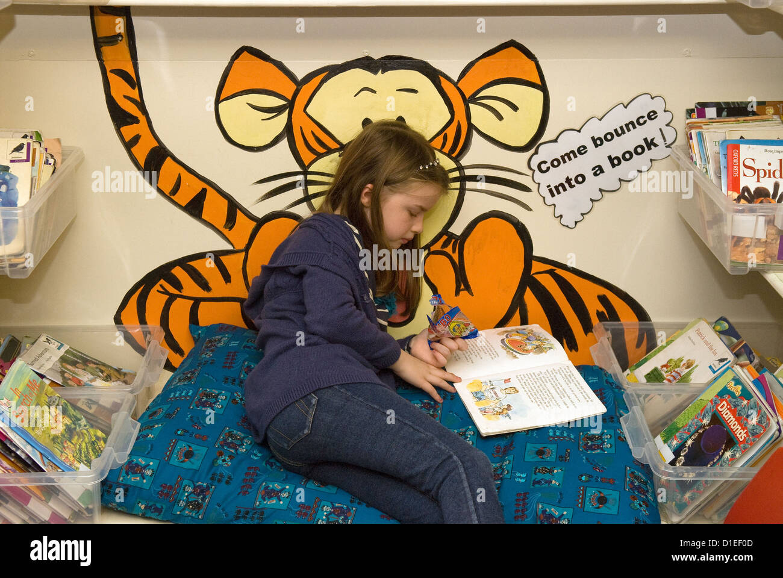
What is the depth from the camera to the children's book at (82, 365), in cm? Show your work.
Opposite edges: (31, 343), (127, 385)
True size parallel to the image plane ≈ 24.0 cm
Size in the image = √((127 - 31)² + (385 - 343)²) = 105 px
Focal length ≈ 760 px
Distance from the camera = focal length × true size / size in the image = 760 × 24.0 / 105 = 173.7 cm
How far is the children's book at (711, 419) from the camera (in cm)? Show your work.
Opposite edges: (664, 461), (747, 380)
True size parallel to the image plane ≈ 21.6 cm
Size in the image = √((747 - 664)² + (461 - 380)²) = 116 px
Distance from the camera = focal length × true size / size in the image = 760 × 21.6 / 116 = 141.5 cm
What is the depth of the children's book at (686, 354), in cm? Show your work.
Opposite edges: (629, 382), (708, 323)
True size parallel to the image plane ≈ 22.0 cm
Size in the image = √((708 - 629)² + (382 - 323)²) = 99 px
Distance from the camera = focal length × true size / size in the image = 760 × 22.0 / 99 = 168.9 cm
